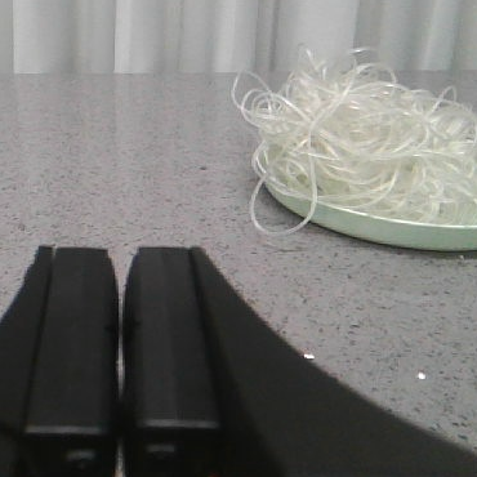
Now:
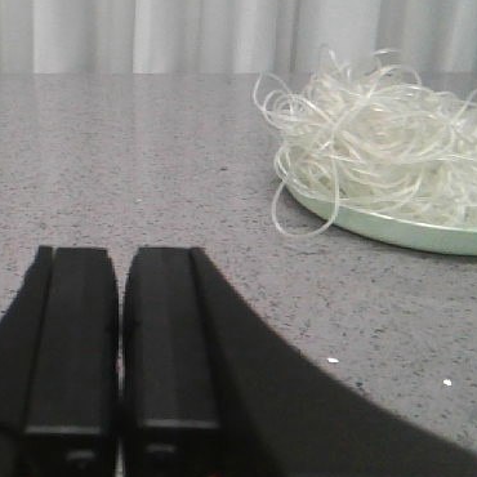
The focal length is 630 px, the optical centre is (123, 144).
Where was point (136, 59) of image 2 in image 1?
[116, 59]
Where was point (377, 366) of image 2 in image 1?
[352, 361]
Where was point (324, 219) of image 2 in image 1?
[301, 217]
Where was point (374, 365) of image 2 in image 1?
[350, 360]
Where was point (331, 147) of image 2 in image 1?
[309, 145]
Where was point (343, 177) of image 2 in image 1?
[320, 174]
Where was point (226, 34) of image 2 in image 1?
[206, 33]
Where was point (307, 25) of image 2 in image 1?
[286, 24]
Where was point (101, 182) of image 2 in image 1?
[80, 182]
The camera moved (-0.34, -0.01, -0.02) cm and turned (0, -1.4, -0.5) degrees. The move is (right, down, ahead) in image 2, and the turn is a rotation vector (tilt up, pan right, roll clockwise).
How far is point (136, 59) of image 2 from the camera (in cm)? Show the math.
In image 1: (116, 59)
Lens distortion: small
With the camera's turn undone = (116, 59) rotated by (0, 1.4, 0.5) degrees = (132, 59)
Parallax in x = 132 - 136 = -4 px, too small to triangulate
Depth by eye ≈ 79.9 cm
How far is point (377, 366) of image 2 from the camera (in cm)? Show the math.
In image 1: (352, 361)
Lens distortion: small
With the camera's turn undone = (352, 361) rotated by (0, 1.4, 0.5) degrees = (368, 365)
Parallax in x = 368 - 377 = -9 px, too small to triangulate
Depth by eye ≈ 26.2 cm
